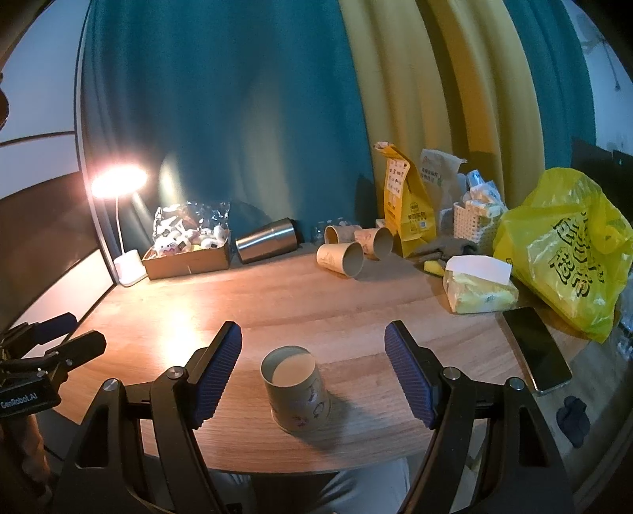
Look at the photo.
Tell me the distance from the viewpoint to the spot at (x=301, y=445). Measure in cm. Approx. 20 centimetres.
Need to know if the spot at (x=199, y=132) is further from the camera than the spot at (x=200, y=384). Yes.
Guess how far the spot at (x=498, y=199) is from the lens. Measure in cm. Approx. 38 centimetres.
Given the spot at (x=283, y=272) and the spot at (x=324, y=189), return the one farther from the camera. The spot at (x=324, y=189).
